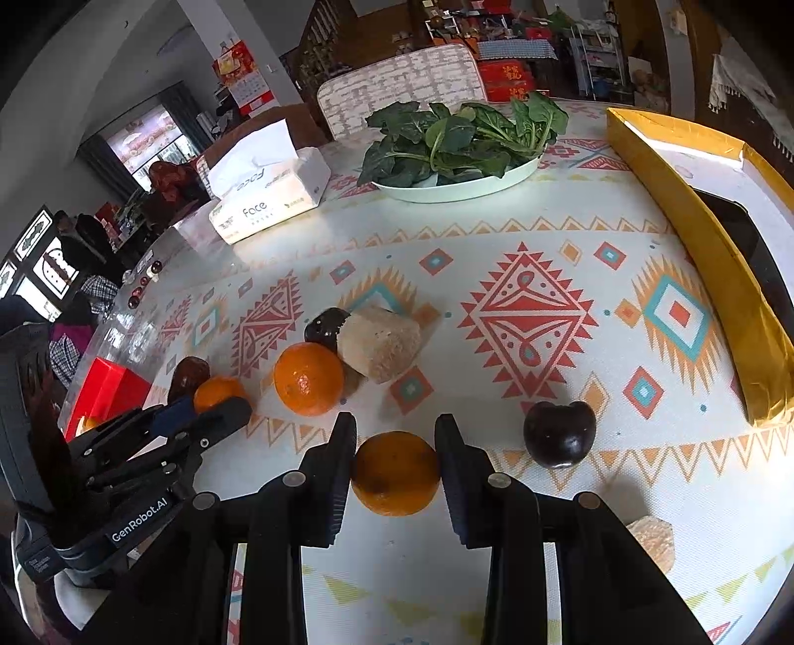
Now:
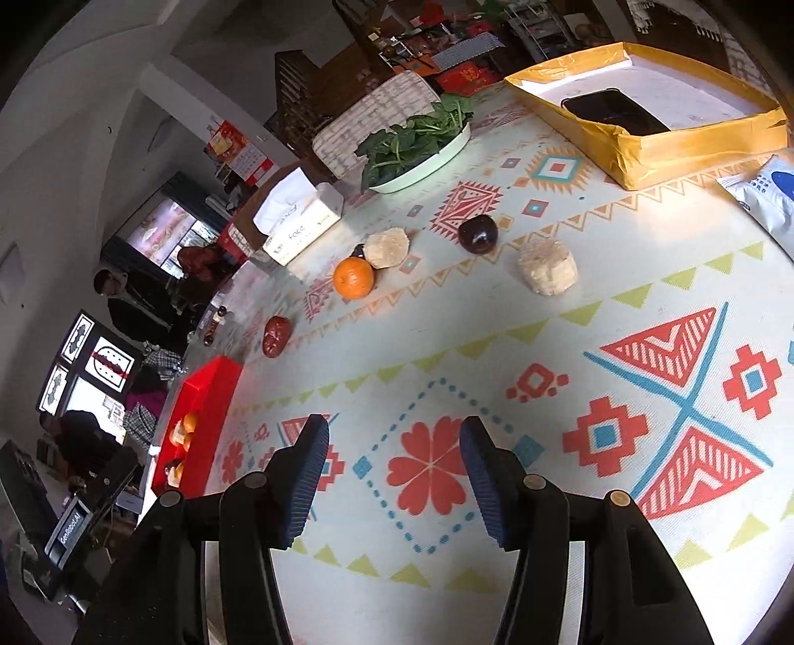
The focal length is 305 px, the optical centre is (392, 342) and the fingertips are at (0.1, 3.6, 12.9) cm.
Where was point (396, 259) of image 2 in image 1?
[390, 373]
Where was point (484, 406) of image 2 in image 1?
out of view
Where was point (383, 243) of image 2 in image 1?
[379, 348]
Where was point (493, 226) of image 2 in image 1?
[589, 431]
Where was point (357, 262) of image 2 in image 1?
[320, 355]
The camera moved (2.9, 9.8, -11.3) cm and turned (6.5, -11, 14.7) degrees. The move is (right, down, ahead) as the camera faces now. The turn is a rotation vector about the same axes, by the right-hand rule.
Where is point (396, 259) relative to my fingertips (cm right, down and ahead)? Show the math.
In image 1: (390, 373)
Lens distortion: small
Without the rotation = (390, 373) rotated by (-6.5, 11, -14.7) degrees = (462, 401)
Disparity in y = 401 - 259 = 142 px
Pixels from centre = 401 - 342 = 59 px
Depth = (focal length * move down - pixels from centre * move ahead) / disparity = (305 * 9.8 - 59 * (-11.3)) / 142 = (2989 - (-666.7)) / 142 = 3655.7 / 142 = 25.7 cm
Right of the camera ≈ 0.4 cm
Down from the camera ≈ -7.2 cm
Offset = (right, down, depth) - fingertips = (0.4, -7.2, 25.7) - (0.1, 3.6, 12.9) = (0.3, -10.8, 12.8) cm
If I closed now, would that point be between the fingertips? no
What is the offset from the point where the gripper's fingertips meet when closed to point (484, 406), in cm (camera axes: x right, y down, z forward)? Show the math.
In image 1: out of view, so can't triangulate
Depth by eye ≈ 14.3 cm
Right of the camera ≈ 4.5 cm
Down from the camera ≈ 3.1 cm
Offset = (right, down, depth) - fingertips = (4.5, 3.1, 14.3) - (0.1, 3.6, 12.9) = (4.4, -0.5, 1.4) cm
If I closed now, would that point be between the fingertips? maybe
